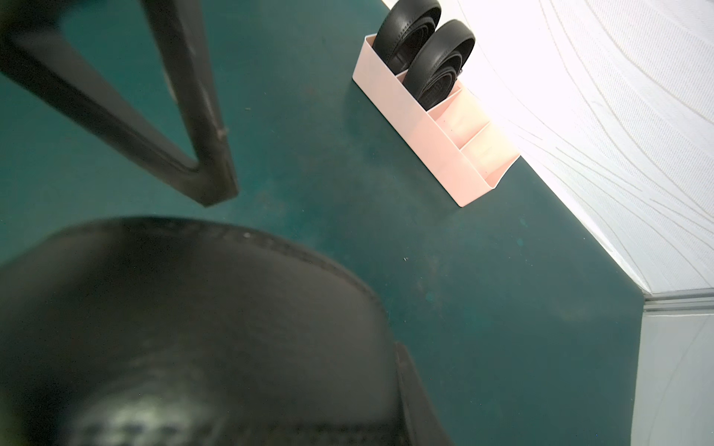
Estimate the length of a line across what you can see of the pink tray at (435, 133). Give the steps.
Actual size ≈ 14.0 cm
Edges: (401, 136), (462, 85)
Apparent size = √((462 − 401)² + (136 − 85)²) = 80 px
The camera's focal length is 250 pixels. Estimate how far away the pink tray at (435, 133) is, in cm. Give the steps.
Distance = focal length × actual size / apparent size = 250 × 14.0 / 80 = 43.8 cm
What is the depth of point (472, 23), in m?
0.508
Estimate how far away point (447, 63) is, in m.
0.386
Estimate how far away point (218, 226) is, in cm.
6.5
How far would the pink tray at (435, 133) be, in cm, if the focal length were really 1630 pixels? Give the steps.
Distance = focal length × actual size / apparent size = 1630 × 14.0 / 80 = 285.2 cm
